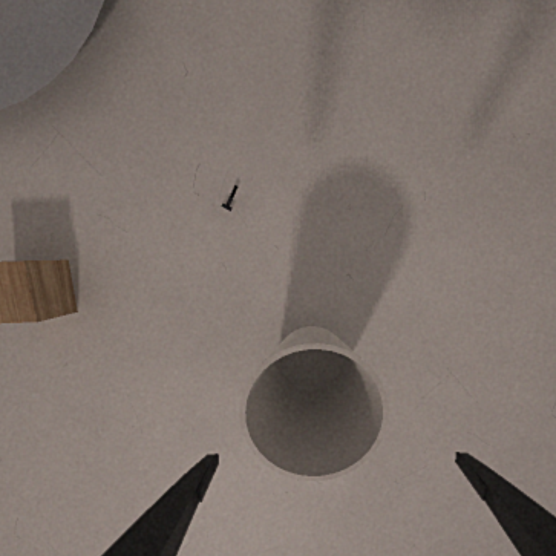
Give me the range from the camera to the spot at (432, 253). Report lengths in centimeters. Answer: Around 23.6 centimeters.
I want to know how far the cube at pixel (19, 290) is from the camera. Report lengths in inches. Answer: Depth: 8.8 inches.
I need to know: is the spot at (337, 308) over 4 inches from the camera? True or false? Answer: true
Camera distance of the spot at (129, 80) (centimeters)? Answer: Depth: 25.0 centimeters.
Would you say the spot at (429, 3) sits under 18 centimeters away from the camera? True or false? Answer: false
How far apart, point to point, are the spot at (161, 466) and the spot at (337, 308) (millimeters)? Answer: I'd say 197 millimeters.
